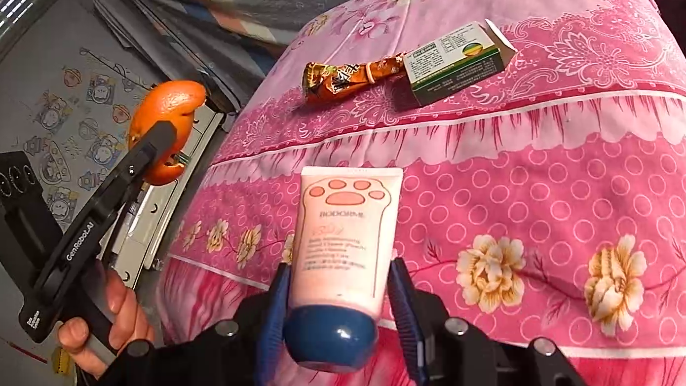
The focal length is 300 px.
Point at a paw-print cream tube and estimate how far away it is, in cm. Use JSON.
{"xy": [345, 235], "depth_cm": 11.6}
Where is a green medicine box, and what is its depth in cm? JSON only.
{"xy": [453, 64], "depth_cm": 25.3}
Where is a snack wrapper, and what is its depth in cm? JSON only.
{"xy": [345, 79], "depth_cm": 34.7}
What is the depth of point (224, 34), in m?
1.69
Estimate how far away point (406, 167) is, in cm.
25.6
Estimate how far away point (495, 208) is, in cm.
18.6
